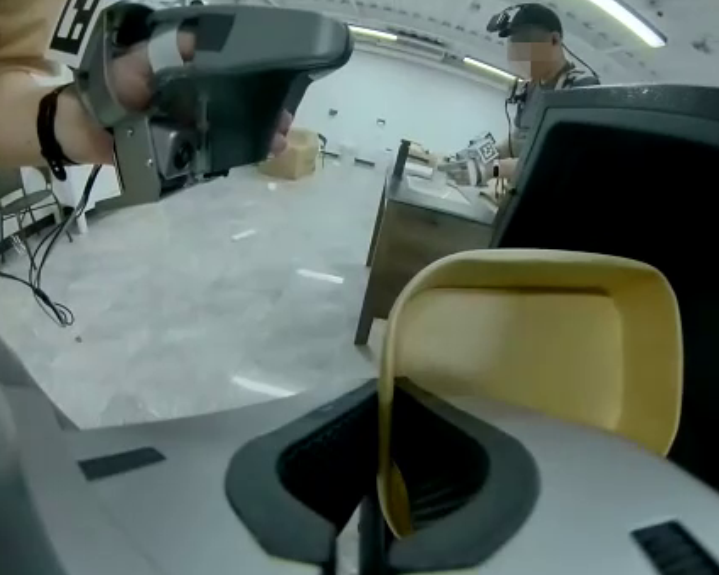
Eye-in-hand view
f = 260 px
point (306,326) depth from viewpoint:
135.0 centimetres
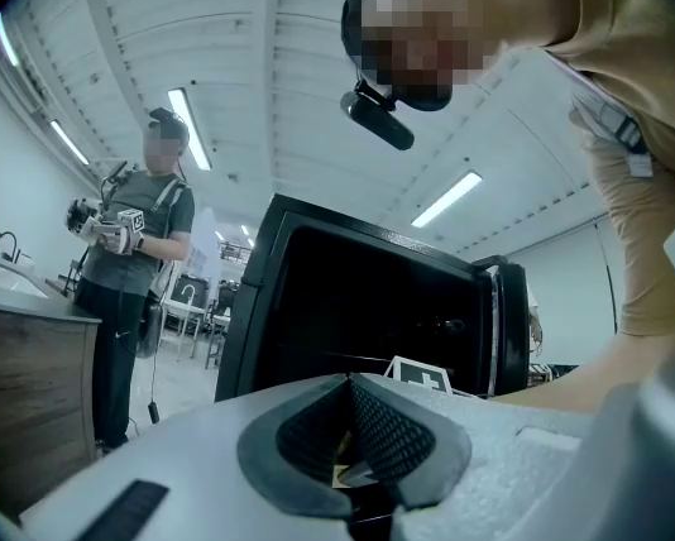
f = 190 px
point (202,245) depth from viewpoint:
402.2 centimetres
